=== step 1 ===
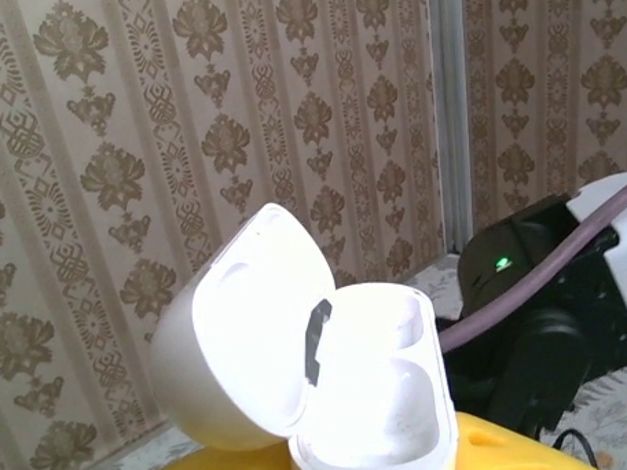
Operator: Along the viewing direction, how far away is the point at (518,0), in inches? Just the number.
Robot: 30.4
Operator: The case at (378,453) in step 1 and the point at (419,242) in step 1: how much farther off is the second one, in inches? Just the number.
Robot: 35.1
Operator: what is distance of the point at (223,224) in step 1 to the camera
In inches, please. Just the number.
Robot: 27.2
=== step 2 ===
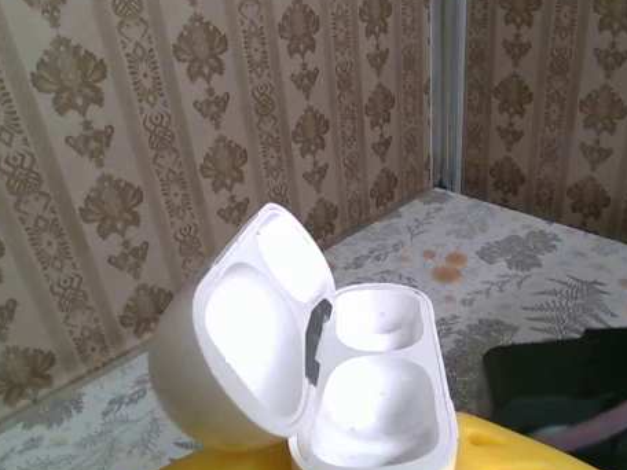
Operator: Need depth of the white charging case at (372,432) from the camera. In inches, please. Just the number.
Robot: 2.7
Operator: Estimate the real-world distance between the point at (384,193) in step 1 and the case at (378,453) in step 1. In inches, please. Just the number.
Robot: 32.2
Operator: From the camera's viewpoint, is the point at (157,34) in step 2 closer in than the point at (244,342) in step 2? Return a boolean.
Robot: false
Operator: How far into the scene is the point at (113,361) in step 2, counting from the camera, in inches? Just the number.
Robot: 25.1
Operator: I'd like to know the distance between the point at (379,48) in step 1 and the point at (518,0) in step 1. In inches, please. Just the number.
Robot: 8.5
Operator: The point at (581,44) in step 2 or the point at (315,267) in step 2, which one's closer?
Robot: point at (315,267) in step 2
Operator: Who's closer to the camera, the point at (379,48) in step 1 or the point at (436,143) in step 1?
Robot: point at (379,48) in step 1
